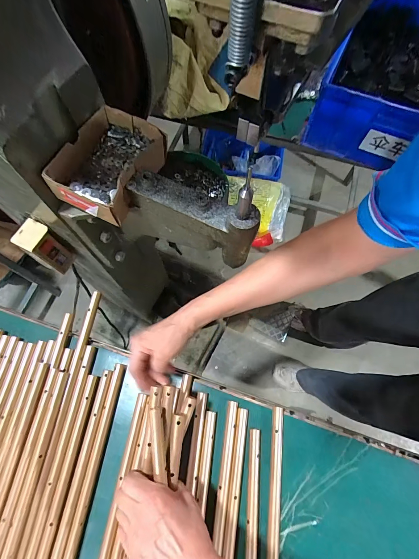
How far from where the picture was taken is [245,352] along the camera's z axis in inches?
47.29

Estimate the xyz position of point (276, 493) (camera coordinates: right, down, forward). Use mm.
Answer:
(99, 317, 428)

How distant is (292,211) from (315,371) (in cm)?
77.7

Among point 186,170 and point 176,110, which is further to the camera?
point 176,110

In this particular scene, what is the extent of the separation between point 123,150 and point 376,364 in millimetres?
1187

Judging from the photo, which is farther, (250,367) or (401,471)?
(250,367)

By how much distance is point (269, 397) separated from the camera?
116.6 centimetres

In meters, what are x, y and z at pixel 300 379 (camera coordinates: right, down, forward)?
(0.330, 0.363, 1.051)

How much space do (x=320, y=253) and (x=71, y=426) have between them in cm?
44.3

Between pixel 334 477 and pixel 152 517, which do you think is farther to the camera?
pixel 334 477

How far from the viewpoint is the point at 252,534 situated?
0.398 metres

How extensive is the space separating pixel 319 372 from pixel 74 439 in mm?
892

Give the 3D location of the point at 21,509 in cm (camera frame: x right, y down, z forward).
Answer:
(-26.1, 32.0, 40.2)

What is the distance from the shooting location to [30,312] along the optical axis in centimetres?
123.3

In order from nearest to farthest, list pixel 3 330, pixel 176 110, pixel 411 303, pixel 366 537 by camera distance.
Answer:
pixel 366 537
pixel 3 330
pixel 411 303
pixel 176 110

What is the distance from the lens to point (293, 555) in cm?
39.9

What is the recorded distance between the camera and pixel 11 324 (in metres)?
0.513

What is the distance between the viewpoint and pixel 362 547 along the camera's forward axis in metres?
0.405

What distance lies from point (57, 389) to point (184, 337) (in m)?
0.229

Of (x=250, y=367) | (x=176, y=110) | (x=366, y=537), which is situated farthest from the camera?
(x=250, y=367)

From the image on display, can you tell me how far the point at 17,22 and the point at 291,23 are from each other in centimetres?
31.4

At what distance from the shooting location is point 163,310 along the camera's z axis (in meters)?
1.107

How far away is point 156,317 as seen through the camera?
110.3 centimetres
